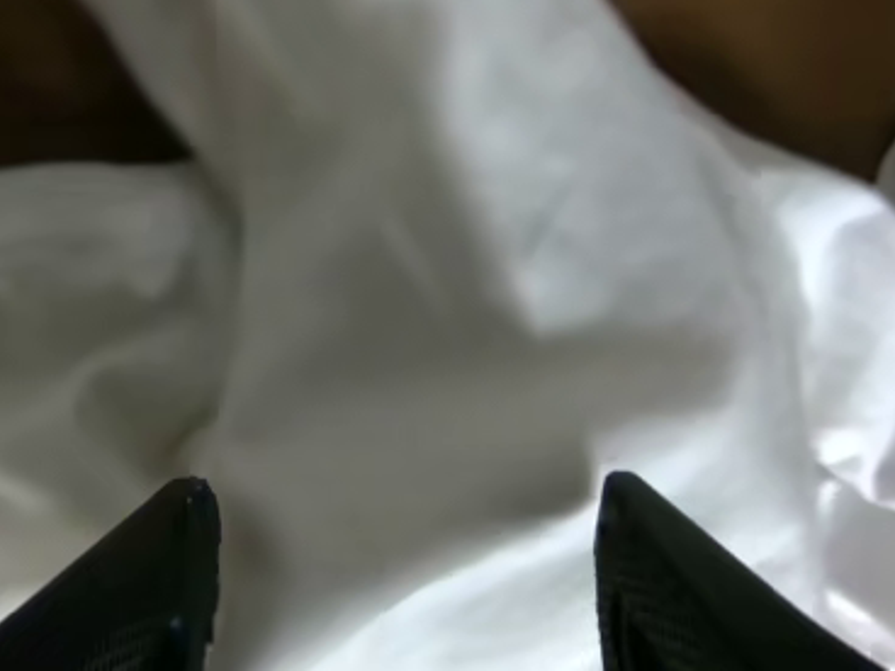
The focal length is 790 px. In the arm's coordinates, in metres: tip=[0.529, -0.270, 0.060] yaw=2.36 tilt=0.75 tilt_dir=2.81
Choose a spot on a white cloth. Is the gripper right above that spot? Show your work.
White cloth: pixel (490, 290)
Where the gripper would land: (382, 513)
Error right in the image ≈ 0.018 m
Error up in the image ≈ 0.025 m
Image right, in the arm's axes = (cos(yaw), sin(yaw)) = (cos(2.36), sin(2.36)) = (-0.710, 0.704)
Image up, in the arm's axes = (-sin(yaw), cos(yaw)) = (-0.704, -0.710)
Move = error right × image right + error up × image up = 0.018 × (-0.710, 0.704) + 0.025 × (-0.704, -0.710) = (-0.030, -0.005) m
Target = tip + move = (0.529, -0.270) + (-0.030, -0.005) = (0.499, -0.275) m
Length of the move = √((-0.030)² + (-0.005)²) = 0.030 m
Lined up (within 0.02 m)? 0.030 ≥ 0.02, so no
